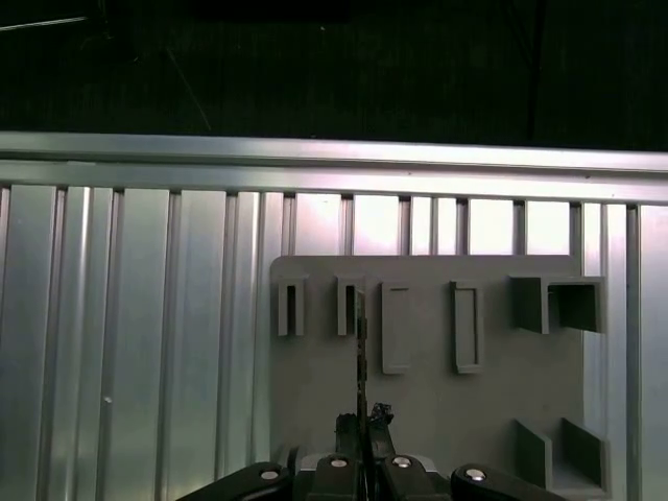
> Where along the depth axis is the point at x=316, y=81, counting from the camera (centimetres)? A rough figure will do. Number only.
106
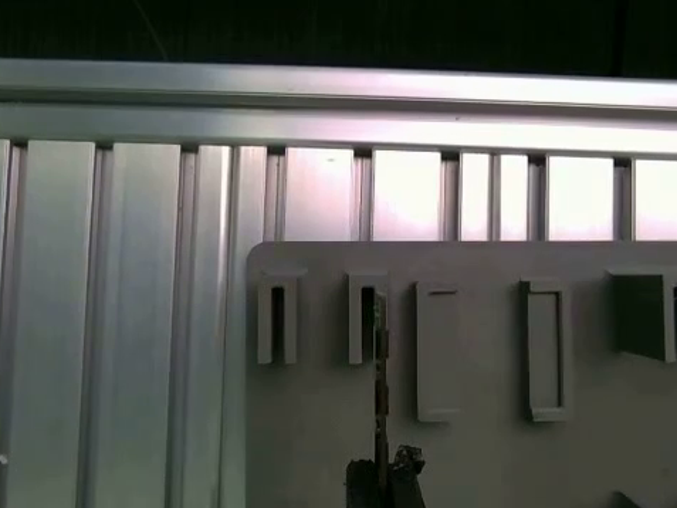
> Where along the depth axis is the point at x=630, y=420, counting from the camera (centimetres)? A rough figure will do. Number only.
24
